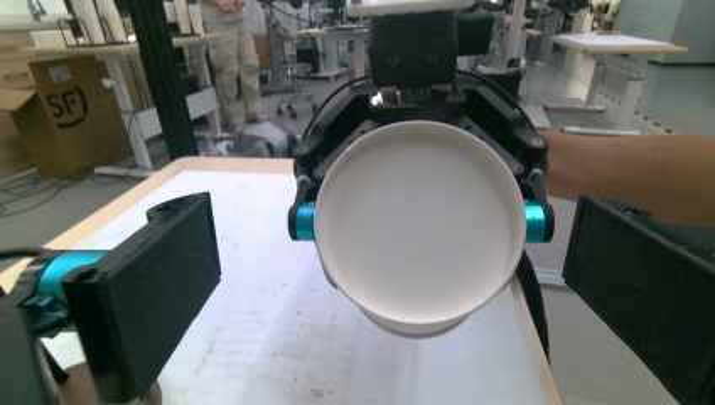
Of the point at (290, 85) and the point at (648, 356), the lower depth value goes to the point at (648, 356).
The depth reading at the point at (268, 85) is 4.0 meters.
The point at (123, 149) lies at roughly 2.4 meters from the camera.
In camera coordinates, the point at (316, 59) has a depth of 4.4 meters.
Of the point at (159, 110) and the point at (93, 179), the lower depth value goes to the point at (159, 110).
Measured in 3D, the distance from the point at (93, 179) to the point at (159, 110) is 1.2 meters.
